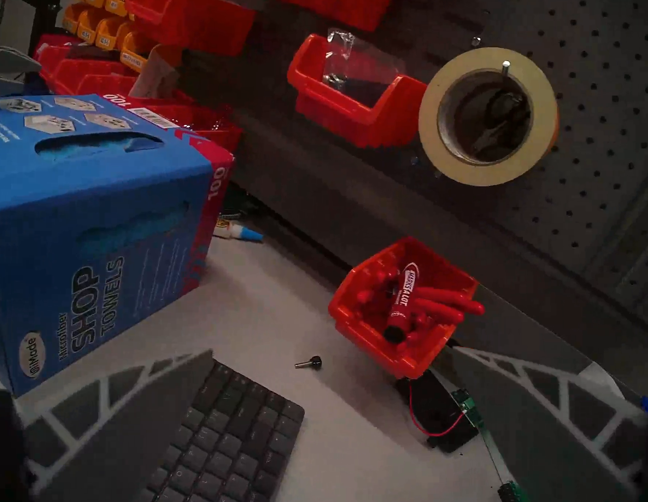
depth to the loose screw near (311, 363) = 0.413 metres
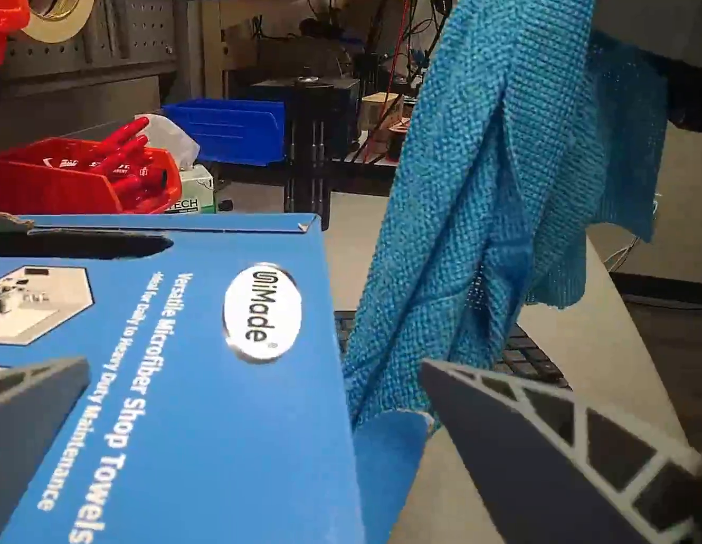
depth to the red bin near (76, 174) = 0.383 metres
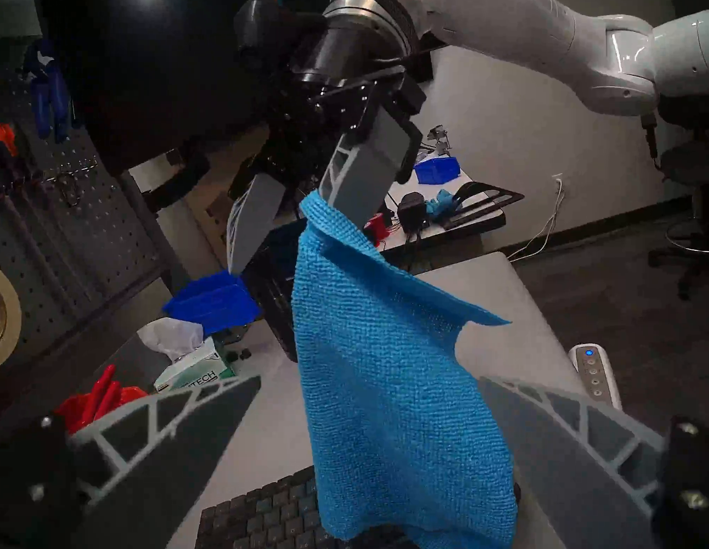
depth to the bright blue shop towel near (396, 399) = 0.153 metres
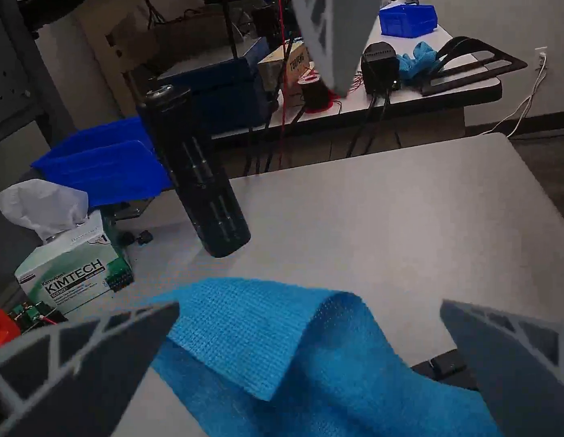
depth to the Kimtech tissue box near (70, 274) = 0.468 metres
